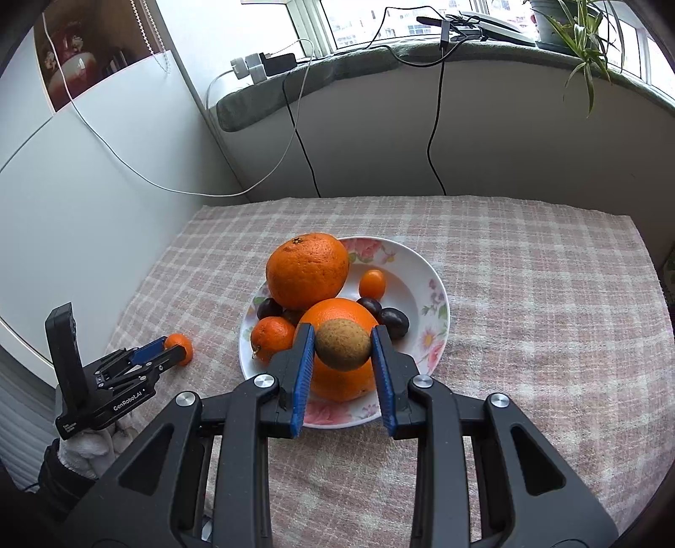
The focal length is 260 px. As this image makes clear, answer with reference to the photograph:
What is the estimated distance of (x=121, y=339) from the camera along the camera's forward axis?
31.1 centimetres

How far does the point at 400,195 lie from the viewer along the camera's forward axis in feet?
1.50

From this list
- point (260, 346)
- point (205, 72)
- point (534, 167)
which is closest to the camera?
point (260, 346)

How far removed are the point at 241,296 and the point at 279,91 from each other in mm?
364

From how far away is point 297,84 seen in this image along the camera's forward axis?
1.195ft

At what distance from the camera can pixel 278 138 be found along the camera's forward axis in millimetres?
465

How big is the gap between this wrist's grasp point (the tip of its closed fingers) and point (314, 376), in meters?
0.04

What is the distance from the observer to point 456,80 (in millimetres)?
275

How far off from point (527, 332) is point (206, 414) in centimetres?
22.5

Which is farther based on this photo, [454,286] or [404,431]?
[454,286]

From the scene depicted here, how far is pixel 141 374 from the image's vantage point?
0.17 m

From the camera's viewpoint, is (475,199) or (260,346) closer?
(260,346)

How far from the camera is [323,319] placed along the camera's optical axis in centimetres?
16.3

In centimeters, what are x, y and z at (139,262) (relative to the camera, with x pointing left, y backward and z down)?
(39.8, -40.4, -0.8)

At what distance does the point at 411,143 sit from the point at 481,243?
22.2 centimetres

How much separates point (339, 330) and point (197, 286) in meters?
0.31

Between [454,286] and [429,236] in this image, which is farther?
[429,236]

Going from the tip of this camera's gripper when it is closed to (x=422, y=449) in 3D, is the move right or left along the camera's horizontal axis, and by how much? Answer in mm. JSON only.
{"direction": "right", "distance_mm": 21}

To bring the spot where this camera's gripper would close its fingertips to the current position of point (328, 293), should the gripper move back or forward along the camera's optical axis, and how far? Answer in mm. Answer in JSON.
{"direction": "forward", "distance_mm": 65}

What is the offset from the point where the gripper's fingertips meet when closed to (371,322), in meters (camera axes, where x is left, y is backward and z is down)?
(-0.020, -0.037, 0.000)

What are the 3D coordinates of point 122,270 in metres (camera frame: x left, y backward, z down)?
(0.416, -0.370, 0.008)

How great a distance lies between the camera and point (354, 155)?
434mm

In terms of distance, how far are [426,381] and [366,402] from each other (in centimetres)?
9.5

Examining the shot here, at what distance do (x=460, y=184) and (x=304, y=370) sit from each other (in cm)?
41.9

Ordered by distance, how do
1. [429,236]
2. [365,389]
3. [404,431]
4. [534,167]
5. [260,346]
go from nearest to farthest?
[404,431], [365,389], [260,346], [429,236], [534,167]

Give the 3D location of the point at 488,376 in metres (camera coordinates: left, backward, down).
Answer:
(-0.113, -0.160, 0.083)

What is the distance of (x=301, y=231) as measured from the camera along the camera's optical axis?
0.35 m
